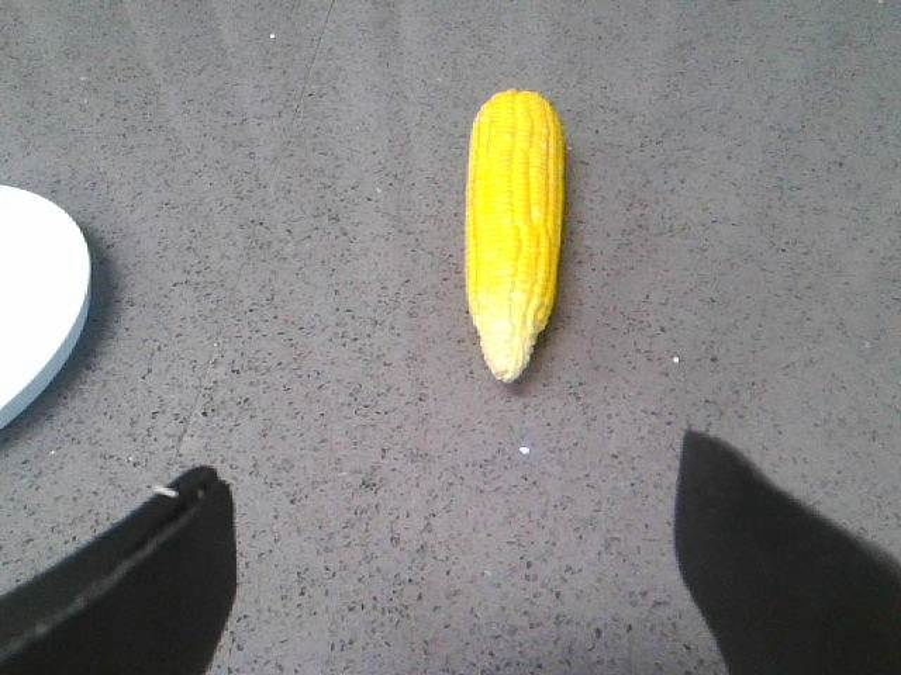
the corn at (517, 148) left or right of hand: Right.
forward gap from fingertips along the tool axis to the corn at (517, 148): 26 cm.
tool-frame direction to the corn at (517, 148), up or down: Up.
